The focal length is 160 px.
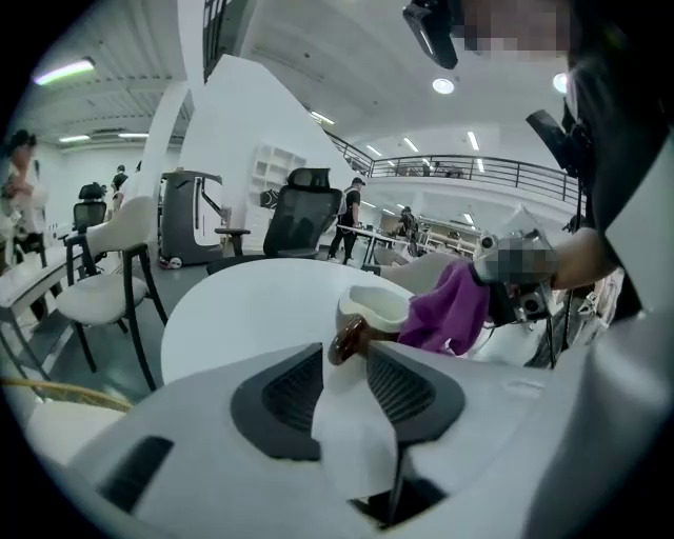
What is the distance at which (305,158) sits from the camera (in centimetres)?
298.2

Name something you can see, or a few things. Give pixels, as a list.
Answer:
- handle [347,342]

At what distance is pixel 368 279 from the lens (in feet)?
1.430

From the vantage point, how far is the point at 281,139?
253.6 centimetres

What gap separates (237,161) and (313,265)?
3.193m

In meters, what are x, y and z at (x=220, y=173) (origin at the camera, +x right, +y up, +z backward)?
(-2.160, 1.654, -2.161)

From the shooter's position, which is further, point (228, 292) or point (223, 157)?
point (223, 157)

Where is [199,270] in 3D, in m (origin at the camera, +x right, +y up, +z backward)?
(-1.674, -0.039, -1.490)

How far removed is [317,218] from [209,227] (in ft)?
5.072

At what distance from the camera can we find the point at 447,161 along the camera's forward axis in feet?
12.086

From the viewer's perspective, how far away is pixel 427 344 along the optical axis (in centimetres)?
13.7

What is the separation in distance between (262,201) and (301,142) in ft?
5.131

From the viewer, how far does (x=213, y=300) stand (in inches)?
7.82

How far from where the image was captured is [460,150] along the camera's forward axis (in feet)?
10.801

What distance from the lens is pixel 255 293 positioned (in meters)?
0.252

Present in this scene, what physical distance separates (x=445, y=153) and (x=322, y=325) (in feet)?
19.181

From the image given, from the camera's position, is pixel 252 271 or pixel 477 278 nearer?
pixel 477 278

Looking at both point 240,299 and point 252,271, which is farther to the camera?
point 252,271
